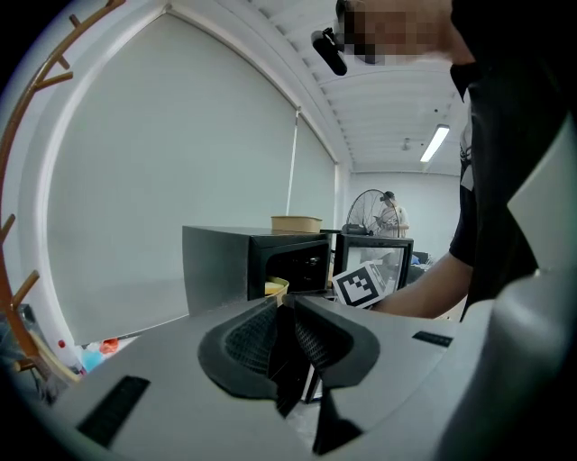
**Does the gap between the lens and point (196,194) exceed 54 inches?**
no

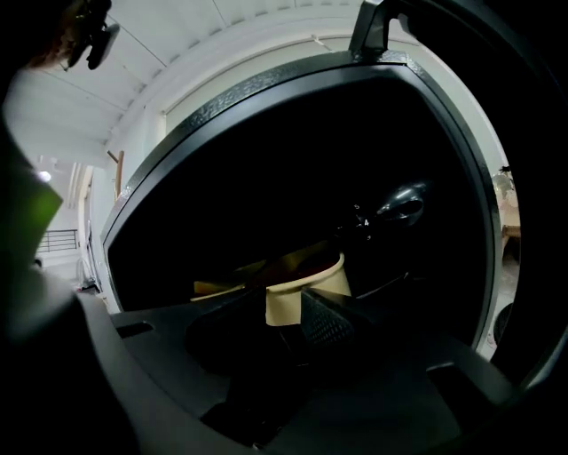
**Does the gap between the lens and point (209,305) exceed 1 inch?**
yes

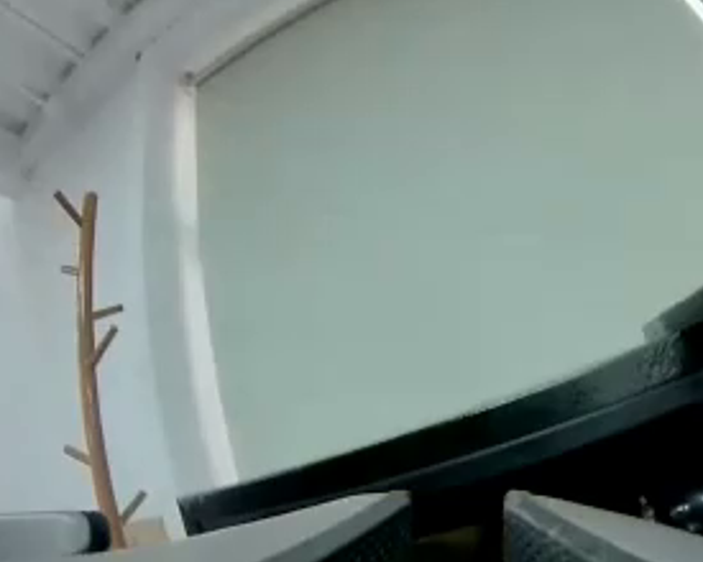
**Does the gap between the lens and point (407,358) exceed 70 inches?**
no

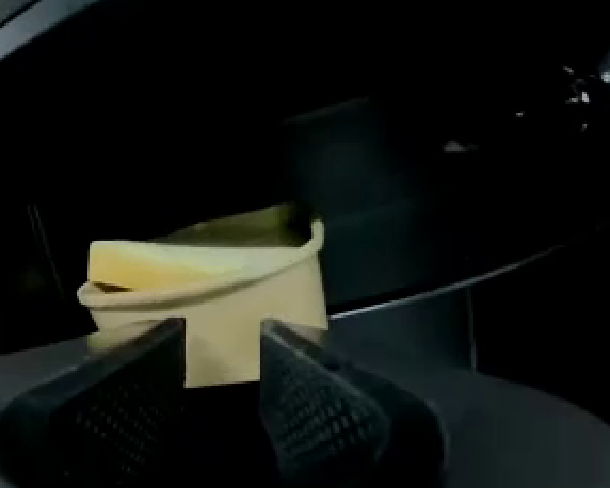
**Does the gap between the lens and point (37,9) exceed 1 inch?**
yes

